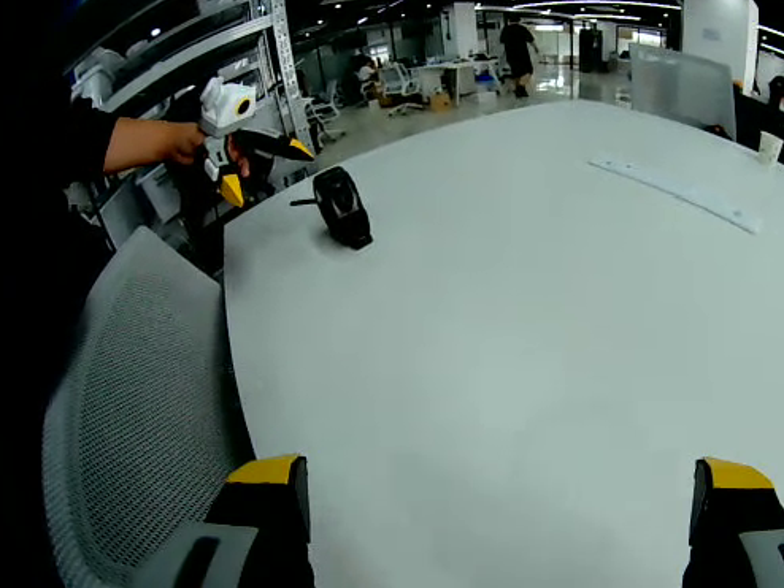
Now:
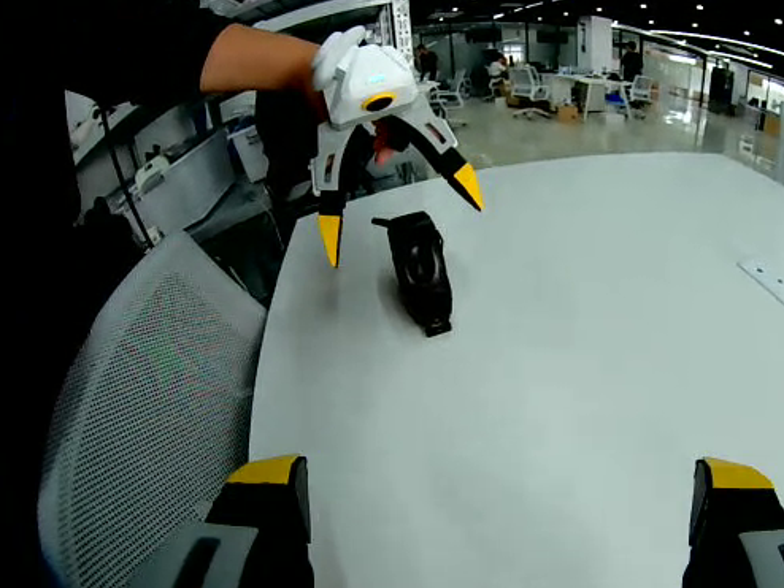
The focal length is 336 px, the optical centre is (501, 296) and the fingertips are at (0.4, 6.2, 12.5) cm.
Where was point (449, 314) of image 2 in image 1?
[370, 232]
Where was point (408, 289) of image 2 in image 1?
[337, 222]
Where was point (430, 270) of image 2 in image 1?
[350, 199]
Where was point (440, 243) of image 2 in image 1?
[354, 186]
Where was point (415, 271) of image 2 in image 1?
[339, 201]
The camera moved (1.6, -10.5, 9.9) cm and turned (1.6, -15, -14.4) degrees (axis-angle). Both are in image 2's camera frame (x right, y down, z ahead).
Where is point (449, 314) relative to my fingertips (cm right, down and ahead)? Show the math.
Same point in image 1: (370, 232)
Lens distortion: too large to triangulate
Depth by eye ≈ 30.3 cm
Right of the camera = (x - centre x) * depth / focal length = (449 - 501) * 30.3 / 336 = -4.7 cm
Down from the camera = (y - centre y) * depth / focal length = (314 - 296) * 30.3 / 336 = 1.6 cm
Offset = (right, down, depth) - fingertips = (-4.7, 1.6, 30.3) - (0.4, 6.2, 12.5) = (-5.1, -4.6, 17.8) cm
Between the fingers? no
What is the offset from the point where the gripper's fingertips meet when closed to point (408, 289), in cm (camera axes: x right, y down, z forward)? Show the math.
Same point in image 1: (337, 222)
Lens distortion: too large to triangulate
Depth by eye ≈ 29.8 cm
Right of the camera ≈ -8.5 cm
Down from the camera ≈ -0.7 cm
Offset = (right, down, depth) - fingertips = (-8.5, -0.7, 29.8) - (0.4, 6.2, 12.5) = (-8.9, -6.9, 17.3) cm
Between the fingers? no
